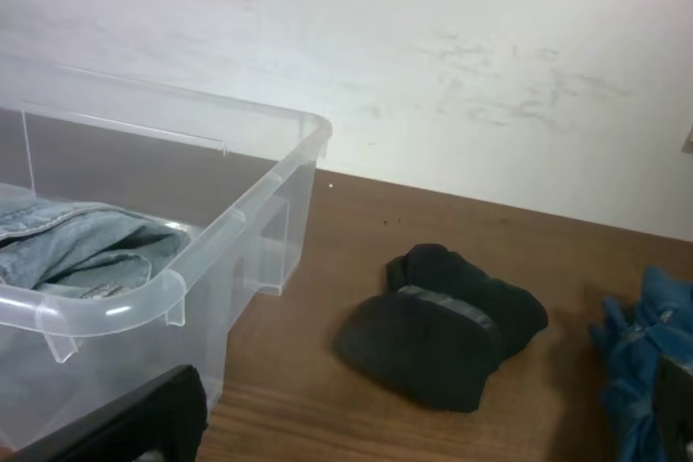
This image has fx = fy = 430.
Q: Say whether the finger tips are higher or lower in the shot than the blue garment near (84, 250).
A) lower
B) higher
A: A
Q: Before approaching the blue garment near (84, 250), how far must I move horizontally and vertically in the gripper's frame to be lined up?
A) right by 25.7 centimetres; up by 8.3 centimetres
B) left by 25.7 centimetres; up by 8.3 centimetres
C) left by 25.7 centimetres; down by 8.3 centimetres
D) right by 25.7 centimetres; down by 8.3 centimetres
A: C
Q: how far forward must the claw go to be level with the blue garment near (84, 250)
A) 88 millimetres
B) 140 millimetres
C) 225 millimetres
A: C
